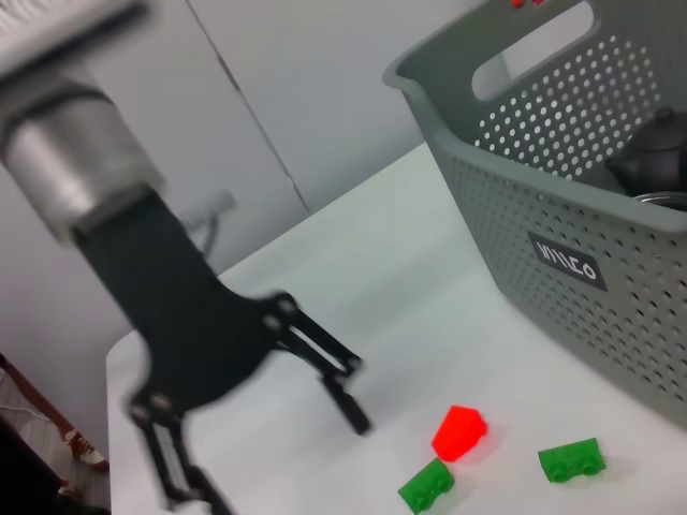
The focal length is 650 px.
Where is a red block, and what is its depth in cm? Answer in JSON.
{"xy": [459, 430], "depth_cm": 40.0}
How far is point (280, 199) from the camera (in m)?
0.815
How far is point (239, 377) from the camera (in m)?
0.350
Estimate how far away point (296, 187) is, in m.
0.818
